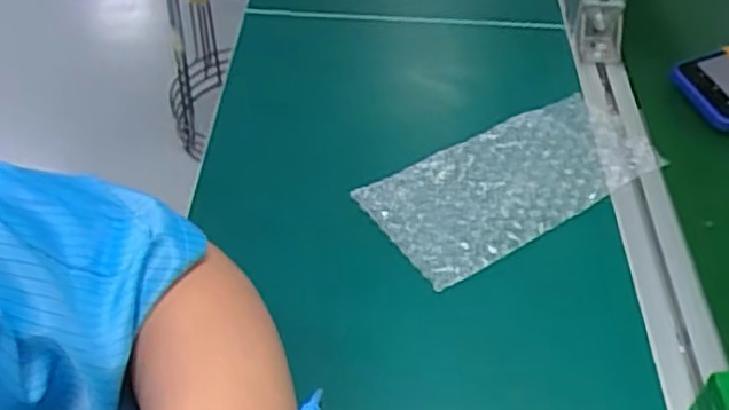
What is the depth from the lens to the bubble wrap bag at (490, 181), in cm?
54.3
